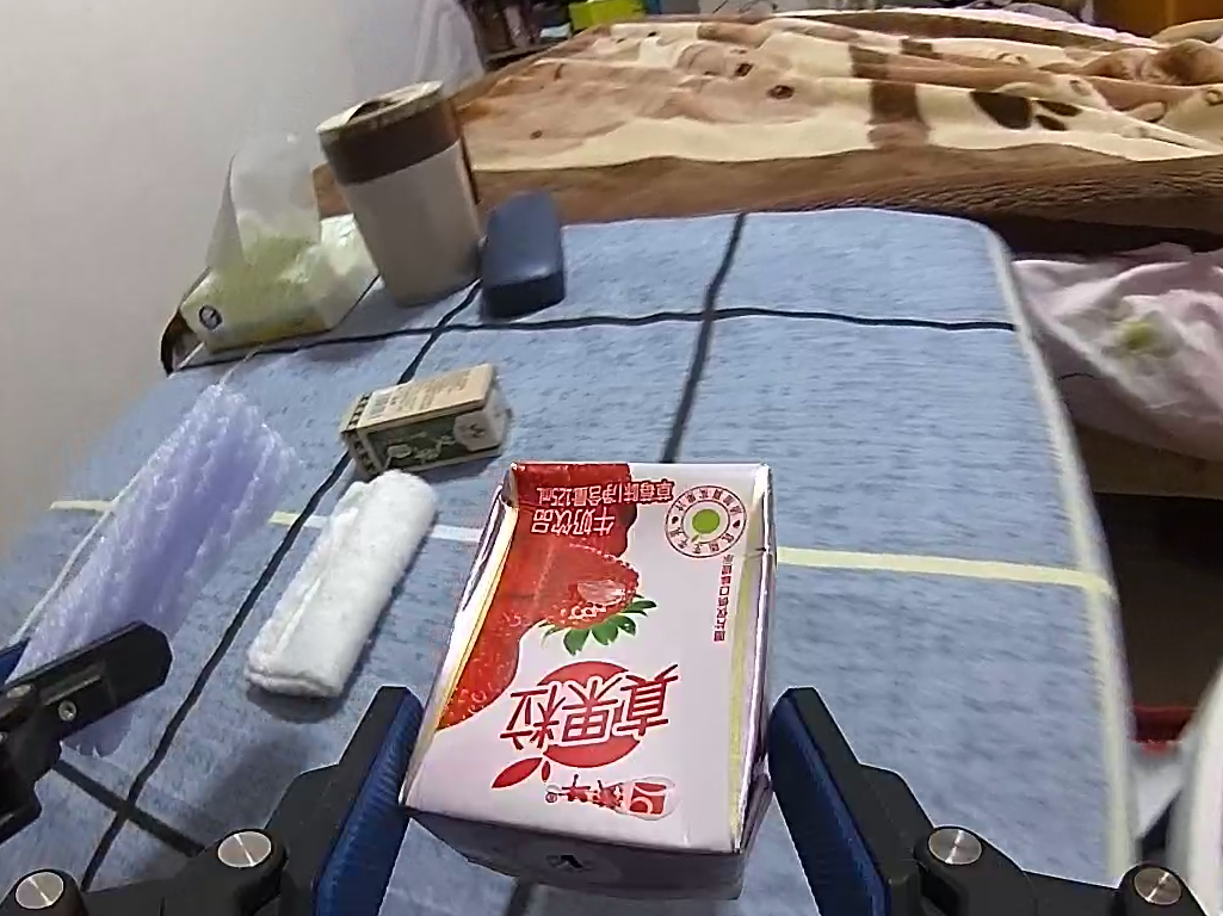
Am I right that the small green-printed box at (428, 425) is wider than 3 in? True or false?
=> False
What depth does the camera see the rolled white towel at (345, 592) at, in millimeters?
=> 257 mm
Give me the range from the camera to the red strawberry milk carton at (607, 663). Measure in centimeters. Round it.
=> 11 cm
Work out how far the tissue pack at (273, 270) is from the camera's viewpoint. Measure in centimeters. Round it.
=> 45 cm
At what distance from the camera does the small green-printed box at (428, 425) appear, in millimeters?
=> 310 mm
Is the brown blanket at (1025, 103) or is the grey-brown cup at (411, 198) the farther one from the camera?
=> The brown blanket
